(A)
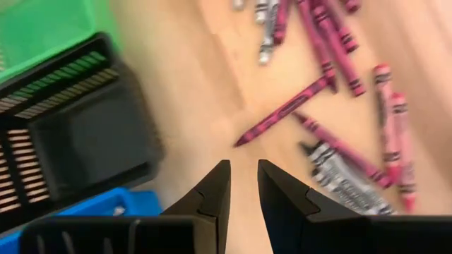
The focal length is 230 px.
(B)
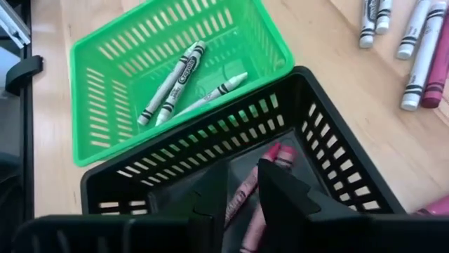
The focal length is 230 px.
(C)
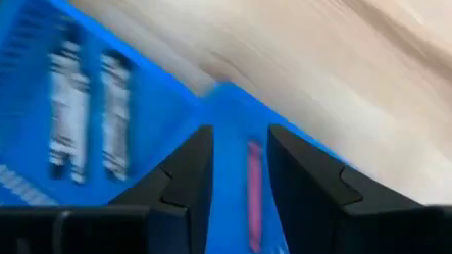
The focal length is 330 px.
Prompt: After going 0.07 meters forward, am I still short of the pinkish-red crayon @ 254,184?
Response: yep

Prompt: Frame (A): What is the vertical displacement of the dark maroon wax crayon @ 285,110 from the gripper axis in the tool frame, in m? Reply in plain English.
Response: Around 0.004 meters up, I think.

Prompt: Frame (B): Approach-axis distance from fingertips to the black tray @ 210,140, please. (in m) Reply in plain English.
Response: I'd say 0.043 meters.

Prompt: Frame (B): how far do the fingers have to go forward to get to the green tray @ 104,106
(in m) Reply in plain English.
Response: Roughly 0.088 meters.

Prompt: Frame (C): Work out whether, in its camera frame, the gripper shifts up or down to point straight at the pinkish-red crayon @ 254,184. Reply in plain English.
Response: In the picture, down.

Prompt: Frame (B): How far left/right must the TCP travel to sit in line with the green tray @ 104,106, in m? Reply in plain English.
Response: Roughly 0.110 meters left.

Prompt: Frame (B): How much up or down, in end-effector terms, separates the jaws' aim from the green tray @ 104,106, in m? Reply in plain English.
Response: It's 0.006 meters up.

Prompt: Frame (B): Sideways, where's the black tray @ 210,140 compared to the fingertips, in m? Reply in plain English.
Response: 0.019 meters left to line up with the black tray @ 210,140.

